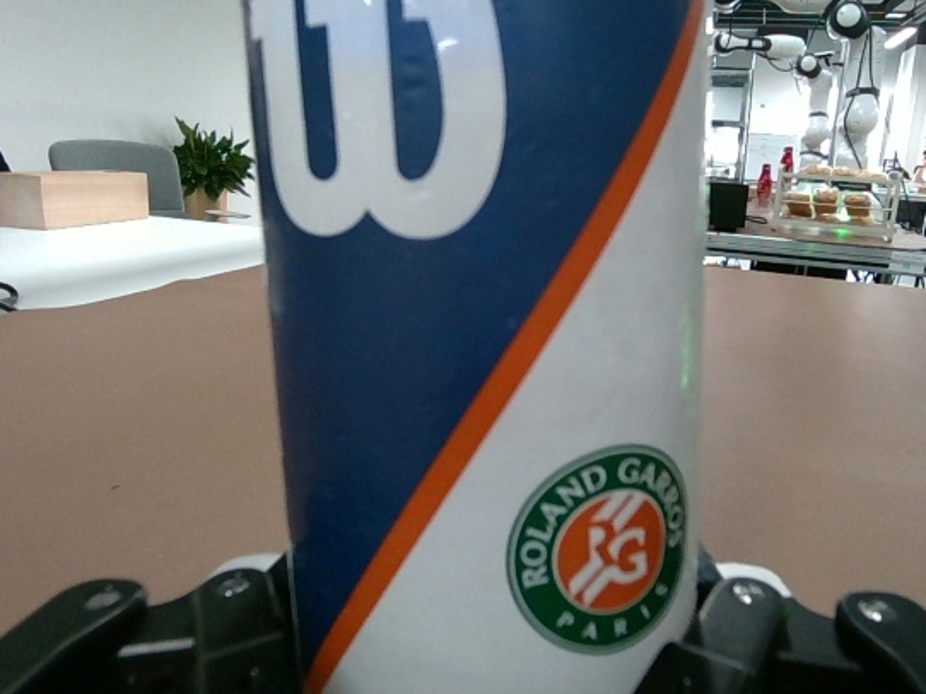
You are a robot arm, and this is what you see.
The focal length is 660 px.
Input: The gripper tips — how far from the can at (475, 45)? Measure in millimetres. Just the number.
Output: 131
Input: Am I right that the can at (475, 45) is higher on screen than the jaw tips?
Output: yes
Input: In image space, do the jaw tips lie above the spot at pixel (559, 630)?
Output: yes
